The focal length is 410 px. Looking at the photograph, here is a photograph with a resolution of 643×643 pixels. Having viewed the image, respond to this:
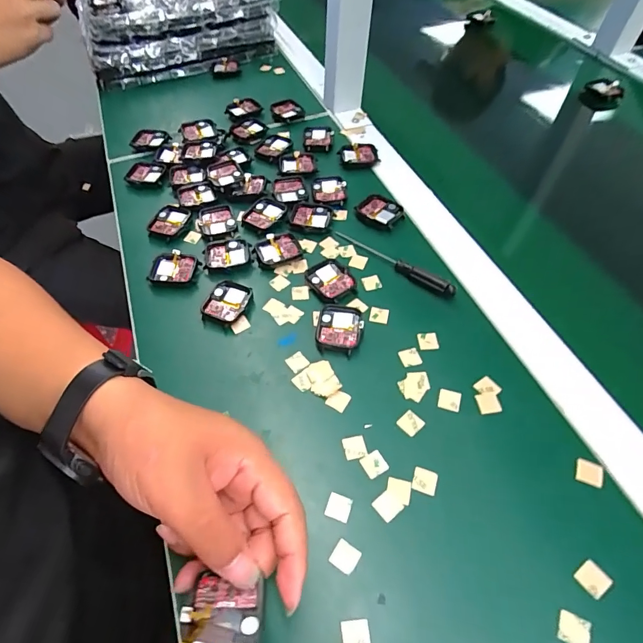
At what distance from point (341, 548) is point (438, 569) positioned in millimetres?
60

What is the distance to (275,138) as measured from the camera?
0.526m

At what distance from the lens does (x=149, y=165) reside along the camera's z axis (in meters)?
0.489

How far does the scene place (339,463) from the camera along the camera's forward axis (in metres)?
0.295

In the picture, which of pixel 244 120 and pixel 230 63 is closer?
pixel 244 120

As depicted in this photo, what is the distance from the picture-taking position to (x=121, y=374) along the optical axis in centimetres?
23.9

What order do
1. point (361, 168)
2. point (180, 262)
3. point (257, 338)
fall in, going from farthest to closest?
point (361, 168)
point (180, 262)
point (257, 338)

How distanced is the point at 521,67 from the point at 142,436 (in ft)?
5.042

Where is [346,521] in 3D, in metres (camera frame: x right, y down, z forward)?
(0.016, 0.133, 0.273)

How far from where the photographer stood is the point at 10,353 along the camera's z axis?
25.2cm

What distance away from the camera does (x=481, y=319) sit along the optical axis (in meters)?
0.373

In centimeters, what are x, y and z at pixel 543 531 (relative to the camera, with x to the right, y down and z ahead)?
(14.1, 13.5, 27.2)

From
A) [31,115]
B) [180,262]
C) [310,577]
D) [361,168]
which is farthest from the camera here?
[31,115]

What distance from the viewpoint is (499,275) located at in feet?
1.302

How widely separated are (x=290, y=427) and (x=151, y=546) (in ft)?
0.814

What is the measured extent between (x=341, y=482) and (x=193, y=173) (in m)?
0.382

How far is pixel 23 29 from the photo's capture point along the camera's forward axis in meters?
0.491

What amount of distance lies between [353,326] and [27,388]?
24.2 cm

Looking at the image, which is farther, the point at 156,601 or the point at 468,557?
the point at 156,601

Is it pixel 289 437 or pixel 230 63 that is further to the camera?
pixel 230 63

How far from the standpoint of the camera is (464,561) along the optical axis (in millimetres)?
261

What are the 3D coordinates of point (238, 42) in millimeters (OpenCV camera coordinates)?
(-132, -435, 650)

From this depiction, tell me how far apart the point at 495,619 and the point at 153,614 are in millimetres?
319
